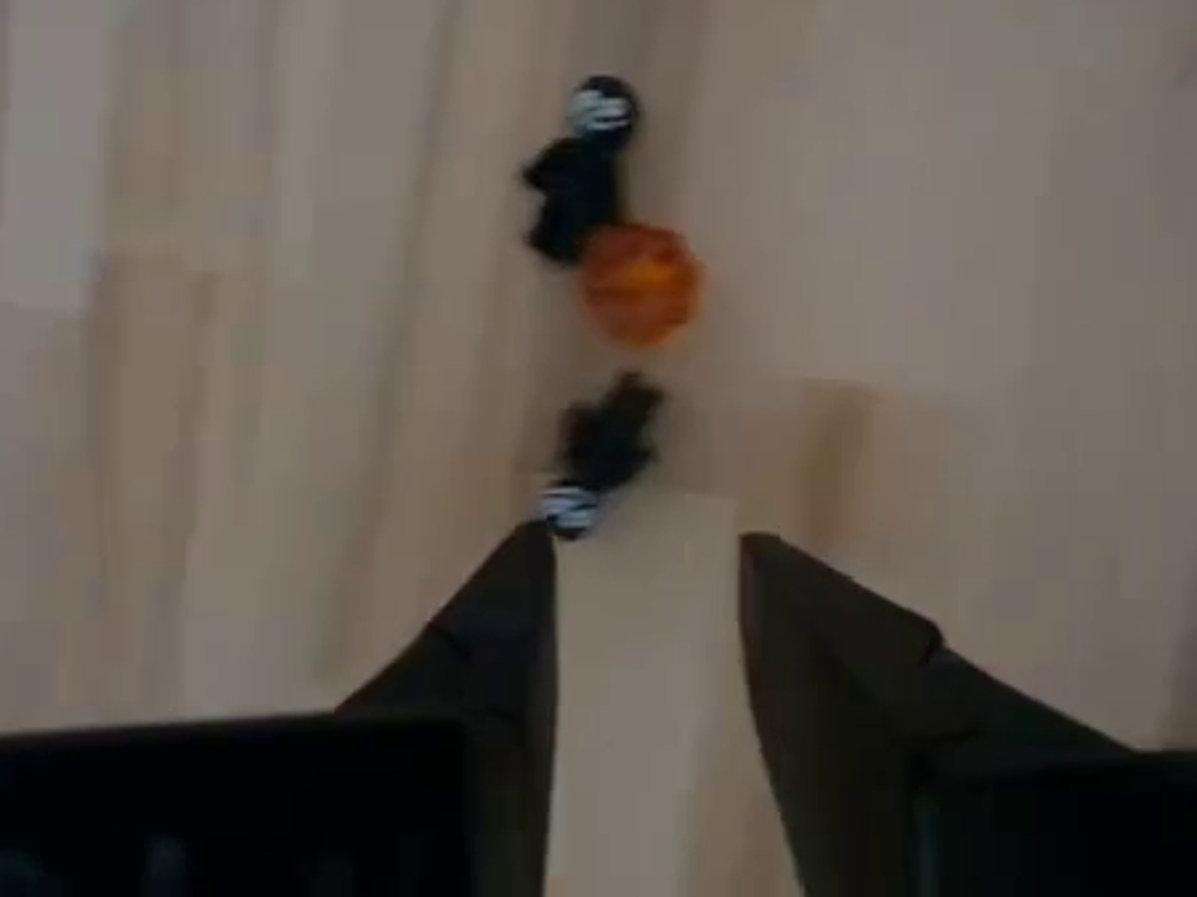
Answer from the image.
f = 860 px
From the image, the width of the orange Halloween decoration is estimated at 0.9 inches.
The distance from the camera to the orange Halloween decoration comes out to 6.5 inches.
